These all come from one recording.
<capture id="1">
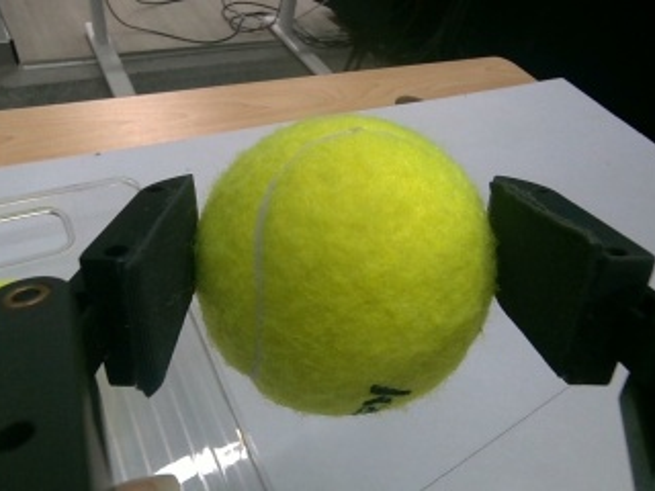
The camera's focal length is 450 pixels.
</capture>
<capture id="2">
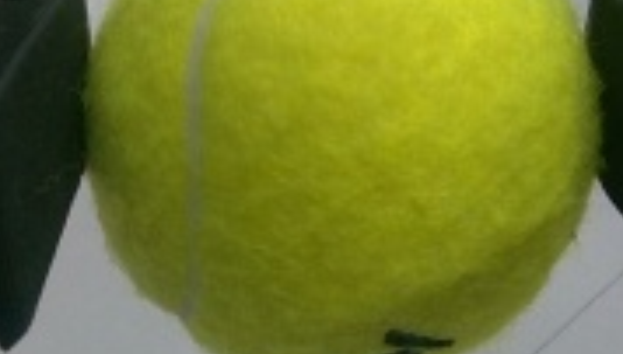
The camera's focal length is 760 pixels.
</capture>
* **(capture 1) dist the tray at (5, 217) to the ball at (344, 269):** 27.9 cm.
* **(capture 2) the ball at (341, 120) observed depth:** 8.0 cm.
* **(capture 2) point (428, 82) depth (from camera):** 8.1 cm.
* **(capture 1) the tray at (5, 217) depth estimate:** 26.9 cm.
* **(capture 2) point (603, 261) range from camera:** 29.1 cm.
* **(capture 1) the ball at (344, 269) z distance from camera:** 8.0 cm.
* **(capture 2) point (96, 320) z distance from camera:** 23.3 cm.
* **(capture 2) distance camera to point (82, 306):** 23.5 cm.
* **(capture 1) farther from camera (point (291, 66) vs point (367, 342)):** Point (291, 66).
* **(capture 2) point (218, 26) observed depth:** 8.3 cm.
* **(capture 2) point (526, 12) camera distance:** 8.9 cm.
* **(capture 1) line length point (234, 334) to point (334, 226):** 3.3 cm.
